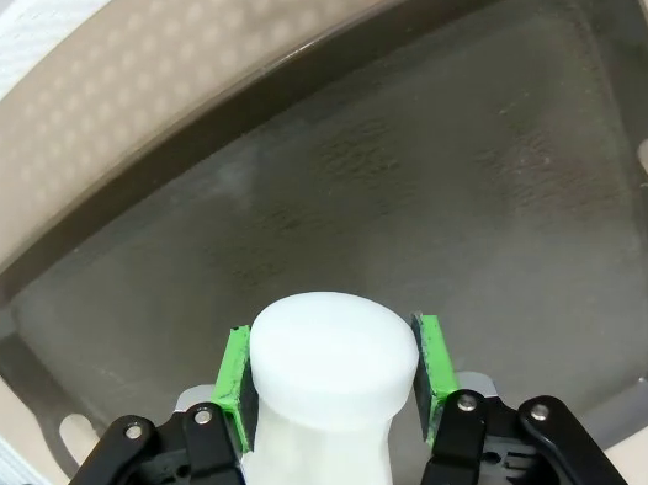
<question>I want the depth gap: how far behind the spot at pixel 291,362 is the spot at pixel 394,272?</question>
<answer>9.0 centimetres.</answer>
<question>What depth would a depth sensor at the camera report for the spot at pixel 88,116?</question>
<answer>18.3 centimetres.</answer>
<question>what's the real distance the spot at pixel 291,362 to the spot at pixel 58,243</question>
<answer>15.0 centimetres.</answer>
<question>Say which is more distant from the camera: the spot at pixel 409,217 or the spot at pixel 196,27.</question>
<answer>The spot at pixel 409,217.</answer>
